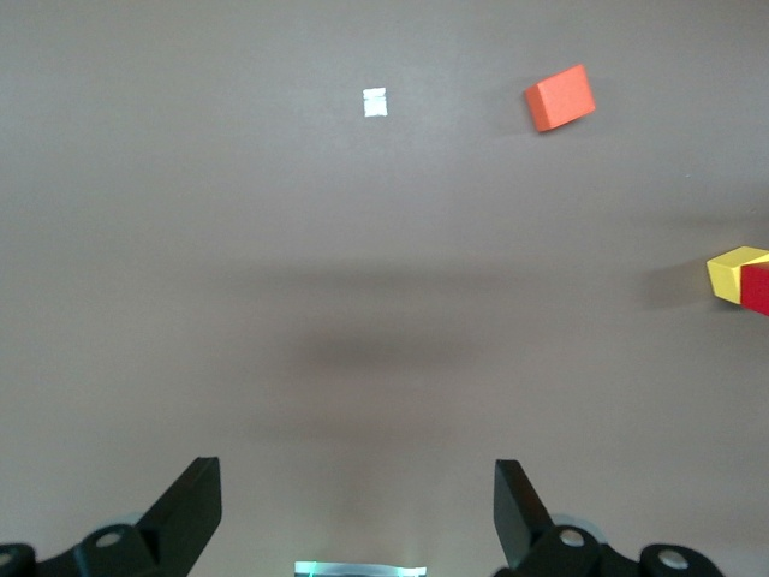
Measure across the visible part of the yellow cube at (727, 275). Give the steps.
True size ≈ 6.6 cm
Edge pixels: (715, 294), (747, 247)
Apparent size = √((747 - 715)² + (294 - 247)²) = 57 px
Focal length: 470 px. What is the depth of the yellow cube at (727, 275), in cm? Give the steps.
Depth = focal length · true size / apparent size = 470 · 6.6 / 57 = 54.4 cm
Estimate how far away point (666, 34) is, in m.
0.506
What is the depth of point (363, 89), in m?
0.521
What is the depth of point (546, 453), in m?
0.639
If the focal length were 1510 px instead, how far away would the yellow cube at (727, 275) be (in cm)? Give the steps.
Depth = focal length · true size / apparent size = 1510 · 6.6 / 57 = 174.8 cm
